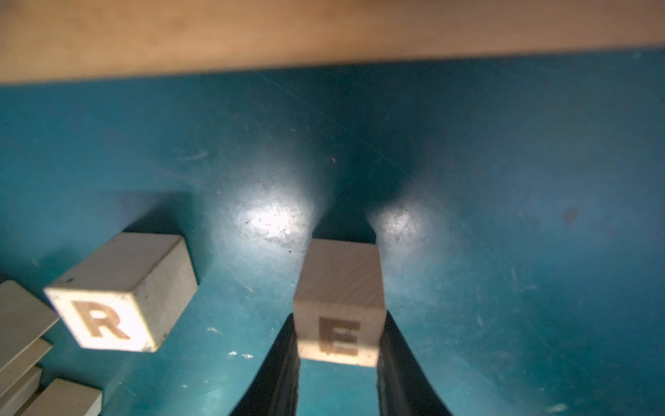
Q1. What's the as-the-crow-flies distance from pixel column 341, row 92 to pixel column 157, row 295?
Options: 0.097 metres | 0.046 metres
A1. 0.097 metres

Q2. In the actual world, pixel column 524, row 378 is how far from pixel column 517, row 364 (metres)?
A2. 0.014 metres.

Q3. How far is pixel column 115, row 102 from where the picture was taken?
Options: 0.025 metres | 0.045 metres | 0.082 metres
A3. 0.082 metres

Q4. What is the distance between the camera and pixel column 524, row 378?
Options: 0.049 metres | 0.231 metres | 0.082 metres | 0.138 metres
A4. 0.138 metres

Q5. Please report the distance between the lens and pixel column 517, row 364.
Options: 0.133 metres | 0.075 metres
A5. 0.133 metres

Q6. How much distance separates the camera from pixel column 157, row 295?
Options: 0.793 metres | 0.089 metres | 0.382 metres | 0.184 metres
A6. 0.089 metres

